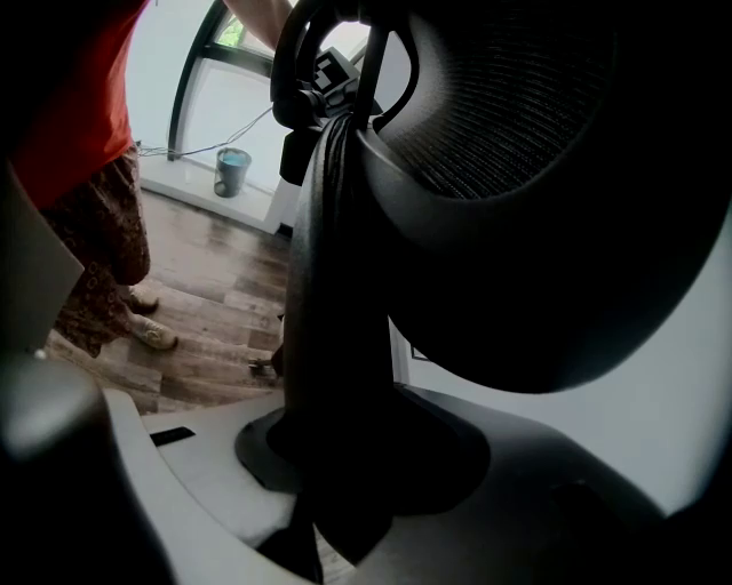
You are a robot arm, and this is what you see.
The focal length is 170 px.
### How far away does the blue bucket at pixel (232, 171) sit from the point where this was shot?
80.7 centimeters

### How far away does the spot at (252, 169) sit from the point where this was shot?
97.6 centimeters

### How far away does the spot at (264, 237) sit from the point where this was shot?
113.2 centimeters

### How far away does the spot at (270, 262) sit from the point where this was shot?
108.2 centimeters

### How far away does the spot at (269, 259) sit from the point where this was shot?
108.5 centimeters

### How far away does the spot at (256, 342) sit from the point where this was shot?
81.8 centimeters

